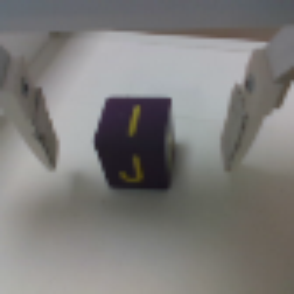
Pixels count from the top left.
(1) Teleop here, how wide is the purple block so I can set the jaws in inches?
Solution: Best guess: 1.3 inches.
